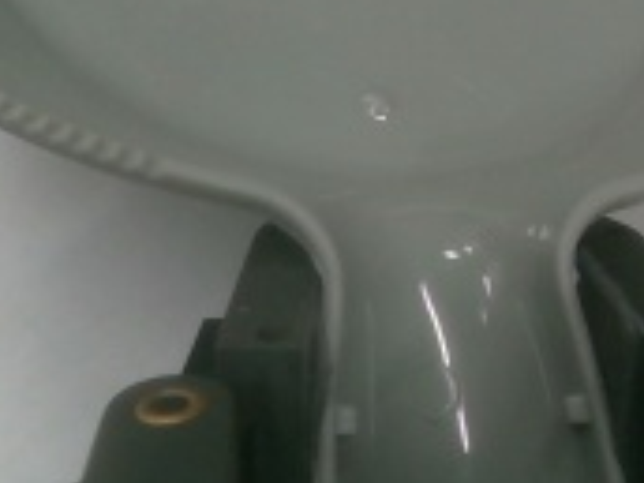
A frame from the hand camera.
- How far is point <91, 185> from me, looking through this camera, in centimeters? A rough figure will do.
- around 17 centimeters
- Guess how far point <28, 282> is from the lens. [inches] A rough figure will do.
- around 6 inches
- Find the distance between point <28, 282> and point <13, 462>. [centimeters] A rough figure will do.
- around 3 centimeters
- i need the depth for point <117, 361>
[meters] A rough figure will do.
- around 0.16 meters
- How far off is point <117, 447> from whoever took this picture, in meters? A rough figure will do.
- around 0.07 meters
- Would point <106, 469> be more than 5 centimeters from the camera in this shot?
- yep
